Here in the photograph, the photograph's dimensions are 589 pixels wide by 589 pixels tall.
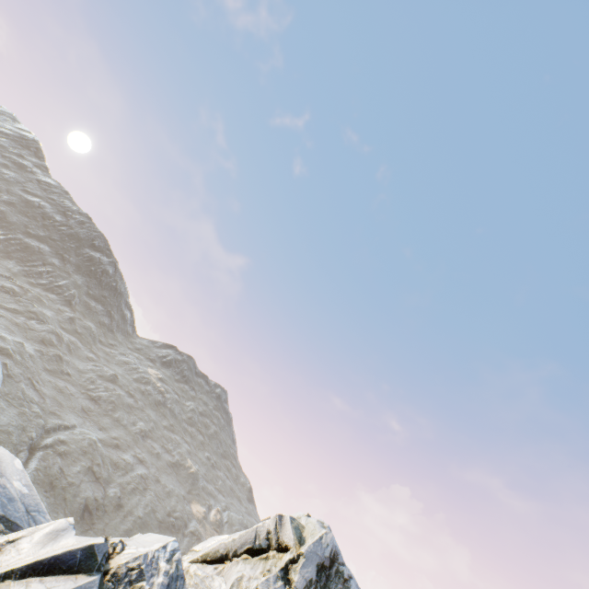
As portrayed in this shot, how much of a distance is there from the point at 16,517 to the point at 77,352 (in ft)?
178

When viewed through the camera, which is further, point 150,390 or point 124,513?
point 150,390

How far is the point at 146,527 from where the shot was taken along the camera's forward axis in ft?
107

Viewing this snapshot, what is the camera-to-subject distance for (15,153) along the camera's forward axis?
257ft

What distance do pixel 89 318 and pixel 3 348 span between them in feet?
139

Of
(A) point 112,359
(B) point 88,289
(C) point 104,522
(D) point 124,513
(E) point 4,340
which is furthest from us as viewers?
(B) point 88,289

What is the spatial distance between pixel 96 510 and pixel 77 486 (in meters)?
2.98

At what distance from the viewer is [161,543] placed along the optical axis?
21.4 feet

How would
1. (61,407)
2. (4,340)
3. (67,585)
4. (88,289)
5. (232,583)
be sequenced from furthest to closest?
(88,289) → (61,407) → (4,340) → (232,583) → (67,585)

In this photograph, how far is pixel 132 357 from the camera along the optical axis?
259 feet

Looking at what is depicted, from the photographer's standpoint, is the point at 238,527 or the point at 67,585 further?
the point at 238,527

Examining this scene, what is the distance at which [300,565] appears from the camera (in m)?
6.08

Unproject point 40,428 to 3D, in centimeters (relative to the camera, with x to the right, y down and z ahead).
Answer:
(-2496, 1314, 2889)

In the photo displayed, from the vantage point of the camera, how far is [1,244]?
59.8m

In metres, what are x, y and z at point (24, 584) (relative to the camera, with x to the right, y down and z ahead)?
(-4.32, 4.64, 4.71)

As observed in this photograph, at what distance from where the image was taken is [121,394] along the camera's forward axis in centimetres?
5581

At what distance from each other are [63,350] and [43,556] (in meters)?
56.6

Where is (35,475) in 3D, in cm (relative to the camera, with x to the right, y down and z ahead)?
(-2124, 1482, 2414)

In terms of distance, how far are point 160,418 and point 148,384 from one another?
9976 millimetres

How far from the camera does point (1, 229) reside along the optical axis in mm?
61375

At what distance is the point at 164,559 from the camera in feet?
20.1

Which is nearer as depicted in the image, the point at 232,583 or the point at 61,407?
the point at 232,583

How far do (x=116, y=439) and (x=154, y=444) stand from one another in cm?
1190
